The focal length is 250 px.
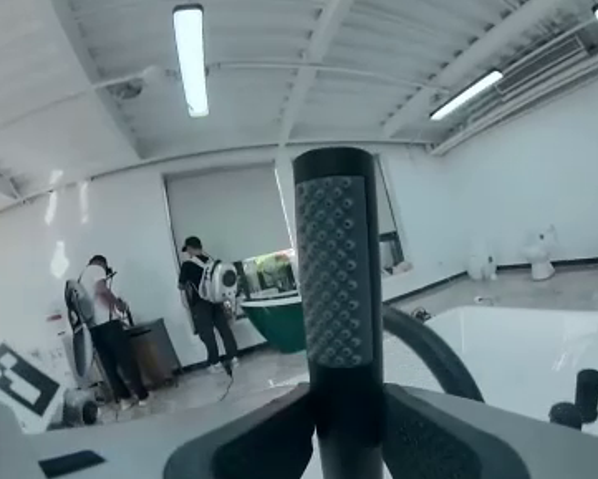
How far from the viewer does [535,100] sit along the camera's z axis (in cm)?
232.6

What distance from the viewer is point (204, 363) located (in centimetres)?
297.5

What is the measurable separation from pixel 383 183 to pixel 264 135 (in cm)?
207.7

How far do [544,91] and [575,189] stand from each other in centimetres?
140.5

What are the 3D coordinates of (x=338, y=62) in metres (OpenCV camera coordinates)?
(0.342, -1.870, 2.332)

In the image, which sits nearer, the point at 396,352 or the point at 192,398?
the point at 396,352

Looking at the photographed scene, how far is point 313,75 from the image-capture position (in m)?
2.291

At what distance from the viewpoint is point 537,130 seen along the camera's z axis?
7.958 feet

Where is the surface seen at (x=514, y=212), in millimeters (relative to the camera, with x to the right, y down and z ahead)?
(3344, -508, 3021)

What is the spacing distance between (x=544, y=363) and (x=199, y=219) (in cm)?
364.3

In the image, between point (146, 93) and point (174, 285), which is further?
point (174, 285)

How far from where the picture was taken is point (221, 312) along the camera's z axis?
8.863ft

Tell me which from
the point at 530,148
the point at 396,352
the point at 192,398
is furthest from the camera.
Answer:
the point at 530,148

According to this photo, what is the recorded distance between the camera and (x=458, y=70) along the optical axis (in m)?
2.270

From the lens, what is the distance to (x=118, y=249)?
295.0cm

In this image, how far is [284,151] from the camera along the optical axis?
3642 millimetres

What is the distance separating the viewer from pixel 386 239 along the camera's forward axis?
4.001 metres

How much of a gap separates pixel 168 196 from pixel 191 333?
182.6 centimetres

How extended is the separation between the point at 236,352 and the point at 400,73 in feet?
12.523

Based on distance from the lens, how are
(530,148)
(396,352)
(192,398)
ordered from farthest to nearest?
1. (530,148)
2. (192,398)
3. (396,352)

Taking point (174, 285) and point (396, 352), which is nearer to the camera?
point (396, 352)

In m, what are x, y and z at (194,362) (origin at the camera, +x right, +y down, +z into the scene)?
(-1.390, 1.526, 2.945)

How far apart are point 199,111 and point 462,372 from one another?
2.700 metres
